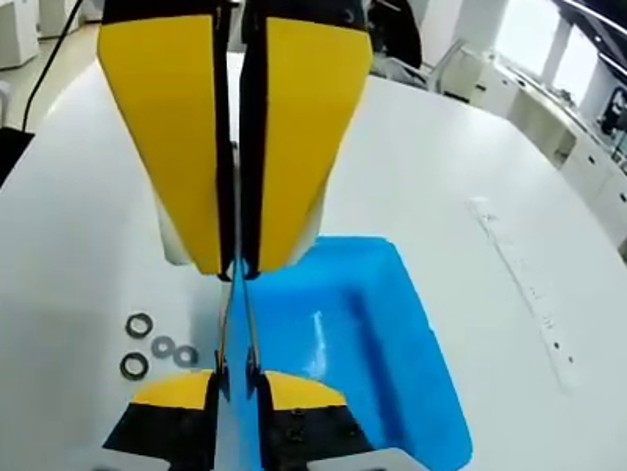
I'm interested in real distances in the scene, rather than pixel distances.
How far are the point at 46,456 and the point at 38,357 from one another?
6.8cm

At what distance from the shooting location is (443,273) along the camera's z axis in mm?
316

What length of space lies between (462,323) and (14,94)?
2.793 metres

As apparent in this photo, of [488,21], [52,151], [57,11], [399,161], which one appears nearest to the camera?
[52,151]

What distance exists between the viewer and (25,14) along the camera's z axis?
1611mm

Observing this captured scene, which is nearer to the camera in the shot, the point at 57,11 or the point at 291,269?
the point at 291,269

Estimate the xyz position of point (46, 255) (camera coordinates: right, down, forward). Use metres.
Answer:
(-0.205, 0.018, 0.196)

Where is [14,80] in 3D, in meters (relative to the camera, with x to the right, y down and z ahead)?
(-2.358, -1.296, 1.643)

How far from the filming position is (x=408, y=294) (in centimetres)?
21.5

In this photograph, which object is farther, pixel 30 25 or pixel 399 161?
pixel 30 25

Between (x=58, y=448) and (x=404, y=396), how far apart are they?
0.219 metres

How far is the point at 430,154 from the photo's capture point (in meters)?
0.501

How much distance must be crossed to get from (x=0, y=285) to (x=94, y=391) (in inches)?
4.65

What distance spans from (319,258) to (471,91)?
3.668 meters

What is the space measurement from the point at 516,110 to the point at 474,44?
1411 mm

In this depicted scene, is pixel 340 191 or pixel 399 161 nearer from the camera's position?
pixel 340 191

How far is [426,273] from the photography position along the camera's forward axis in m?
0.309

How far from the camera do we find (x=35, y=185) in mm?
235

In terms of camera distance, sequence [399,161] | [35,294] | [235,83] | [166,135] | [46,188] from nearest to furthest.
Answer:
[166,135], [35,294], [46,188], [399,161], [235,83]

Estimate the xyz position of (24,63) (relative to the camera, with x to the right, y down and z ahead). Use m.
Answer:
(-2.567, -1.627, 1.854)

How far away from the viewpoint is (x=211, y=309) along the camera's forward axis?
219 millimetres

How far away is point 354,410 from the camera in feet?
0.643

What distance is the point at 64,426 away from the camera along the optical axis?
12.8cm
